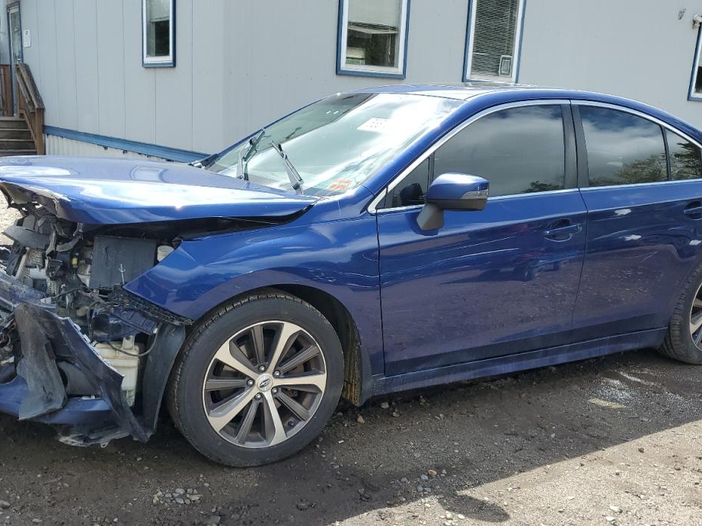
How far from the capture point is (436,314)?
3.80 meters

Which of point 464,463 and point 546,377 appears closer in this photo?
point 464,463

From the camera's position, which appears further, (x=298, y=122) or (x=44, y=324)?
(x=298, y=122)

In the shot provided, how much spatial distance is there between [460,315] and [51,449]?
204cm

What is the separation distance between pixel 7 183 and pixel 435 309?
79.7 inches

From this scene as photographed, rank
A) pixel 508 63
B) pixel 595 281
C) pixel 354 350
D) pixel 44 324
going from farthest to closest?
pixel 508 63 → pixel 595 281 → pixel 354 350 → pixel 44 324

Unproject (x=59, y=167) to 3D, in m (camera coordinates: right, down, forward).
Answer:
(-1.39, -0.45, 3.70)

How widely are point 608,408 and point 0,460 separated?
3.21m

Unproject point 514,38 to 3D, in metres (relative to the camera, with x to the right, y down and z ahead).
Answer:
(2.22, -3.04, 10.77)

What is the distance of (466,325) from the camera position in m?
3.92

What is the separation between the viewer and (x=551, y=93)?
440cm

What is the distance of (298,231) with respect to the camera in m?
3.46

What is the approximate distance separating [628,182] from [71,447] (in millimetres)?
3357

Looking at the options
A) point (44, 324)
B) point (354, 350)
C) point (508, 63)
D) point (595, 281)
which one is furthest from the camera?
point (508, 63)

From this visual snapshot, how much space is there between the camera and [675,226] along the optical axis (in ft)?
15.4

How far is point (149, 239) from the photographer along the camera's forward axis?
10.8ft

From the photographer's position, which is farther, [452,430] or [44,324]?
[452,430]

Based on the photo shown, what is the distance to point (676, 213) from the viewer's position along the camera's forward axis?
469 cm

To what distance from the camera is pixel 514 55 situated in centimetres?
1080

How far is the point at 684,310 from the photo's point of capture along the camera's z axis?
492 centimetres

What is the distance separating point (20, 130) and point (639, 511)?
14892 millimetres

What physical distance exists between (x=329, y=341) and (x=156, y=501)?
3.34 ft

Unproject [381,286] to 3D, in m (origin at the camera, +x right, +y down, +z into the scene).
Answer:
(0.14, 0.11, 3.61)
